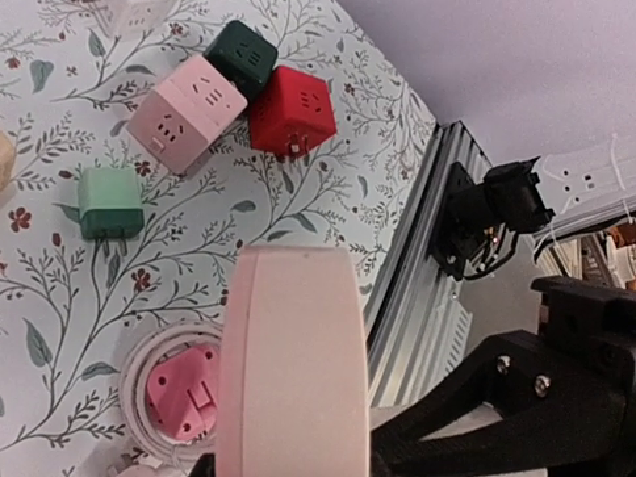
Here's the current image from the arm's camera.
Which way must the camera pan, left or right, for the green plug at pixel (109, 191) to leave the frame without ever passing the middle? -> Right
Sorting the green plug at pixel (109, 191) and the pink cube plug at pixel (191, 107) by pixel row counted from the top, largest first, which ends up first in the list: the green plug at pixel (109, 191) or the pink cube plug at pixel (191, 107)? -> The green plug
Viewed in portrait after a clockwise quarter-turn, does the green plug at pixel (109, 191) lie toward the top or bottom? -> Top
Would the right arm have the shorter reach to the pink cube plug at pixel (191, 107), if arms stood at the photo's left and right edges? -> No
